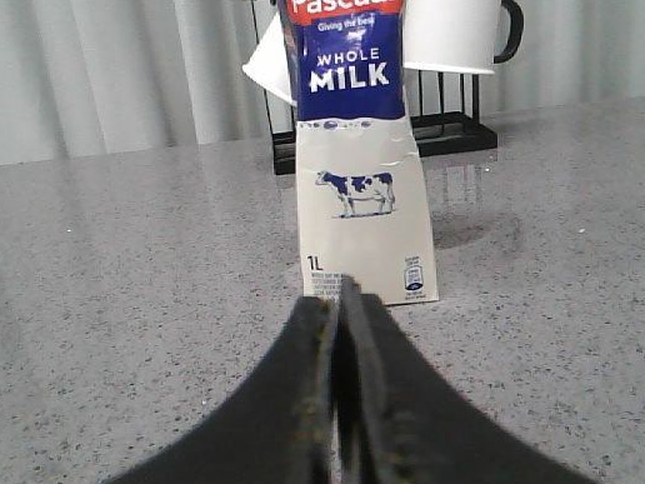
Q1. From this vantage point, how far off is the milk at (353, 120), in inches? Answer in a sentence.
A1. The milk at (353, 120) has a depth from the camera of 11.4 inches.

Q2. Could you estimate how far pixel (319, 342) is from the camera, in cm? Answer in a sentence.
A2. In this image, the depth of pixel (319, 342) is roughly 9.6 centimeters.

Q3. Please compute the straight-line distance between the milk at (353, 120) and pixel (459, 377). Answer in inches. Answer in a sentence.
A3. A straight line from the milk at (353, 120) to pixel (459, 377) would be 5.0 inches long.

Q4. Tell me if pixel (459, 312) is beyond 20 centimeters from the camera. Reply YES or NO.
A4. YES

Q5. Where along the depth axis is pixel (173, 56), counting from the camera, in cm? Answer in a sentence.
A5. Along the camera's viewing axis, pixel (173, 56) is 74.7 centimeters out.

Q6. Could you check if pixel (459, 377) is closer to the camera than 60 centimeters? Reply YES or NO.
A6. YES

